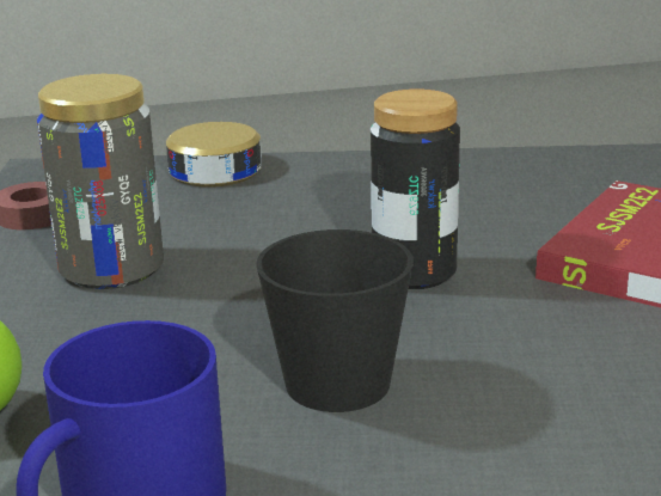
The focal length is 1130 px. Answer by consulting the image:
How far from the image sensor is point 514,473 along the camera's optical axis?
0.60 metres

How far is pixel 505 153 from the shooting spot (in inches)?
41.23

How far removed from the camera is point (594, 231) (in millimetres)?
827

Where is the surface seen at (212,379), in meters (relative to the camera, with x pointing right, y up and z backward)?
(-0.057, -0.064, -0.546)

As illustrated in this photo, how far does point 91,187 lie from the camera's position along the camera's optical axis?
771mm

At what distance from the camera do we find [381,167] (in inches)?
30.11

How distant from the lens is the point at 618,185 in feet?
2.98

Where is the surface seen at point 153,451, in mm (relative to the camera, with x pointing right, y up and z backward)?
(-83, -96, -528)

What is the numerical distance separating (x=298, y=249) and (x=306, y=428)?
0.364 feet

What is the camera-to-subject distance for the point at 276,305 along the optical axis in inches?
24.80

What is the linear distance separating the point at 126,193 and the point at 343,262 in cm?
18.1

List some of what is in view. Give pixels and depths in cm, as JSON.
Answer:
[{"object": "jar", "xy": [417, 179], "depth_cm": 75.6}, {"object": "cup", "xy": [337, 329], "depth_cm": 62.0}, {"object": "mug", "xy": [129, 447], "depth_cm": 52.4}]

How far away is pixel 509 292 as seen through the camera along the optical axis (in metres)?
0.79
